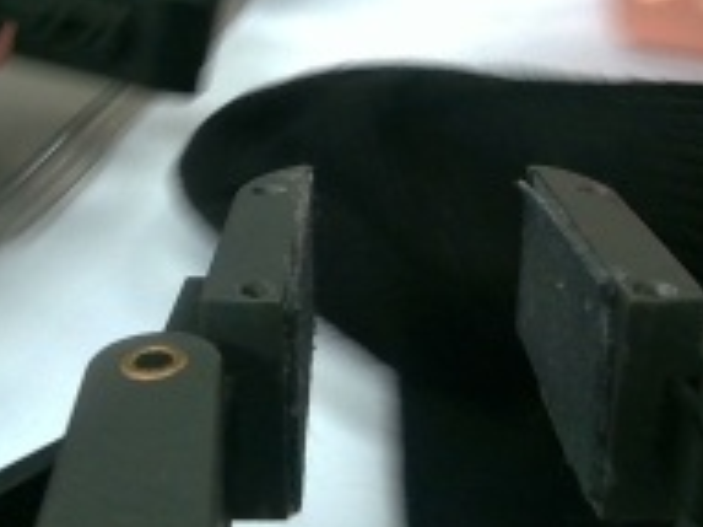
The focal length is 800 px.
d(the surface at (x=230, y=296), the surface at (x=204, y=105)): 17.1 cm
camera-to-surface at (x=230, y=296) distance: 7.4 cm
depth order the surface at (x=682, y=506) vs the surface at (x=495, y=344) - farther: The surface at (x=495, y=344)
z offset the surface at (x=49, y=97) from the surface at (x=318, y=429): 10.1 cm
further back: the surface at (x=204, y=105) or the surface at (x=484, y=222): The surface at (x=204, y=105)
line length the surface at (x=682, y=506) to the surface at (x=495, y=344): 5.6 cm
